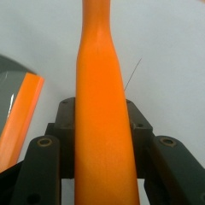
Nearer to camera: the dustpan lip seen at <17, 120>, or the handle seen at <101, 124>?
the handle
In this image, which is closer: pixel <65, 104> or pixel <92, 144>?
pixel <92, 144>
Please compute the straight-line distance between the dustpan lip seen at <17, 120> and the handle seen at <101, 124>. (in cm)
9.2 cm
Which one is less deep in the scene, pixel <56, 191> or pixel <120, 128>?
pixel <56, 191>
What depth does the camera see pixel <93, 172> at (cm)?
6.7 cm
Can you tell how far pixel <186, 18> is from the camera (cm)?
22.7 cm
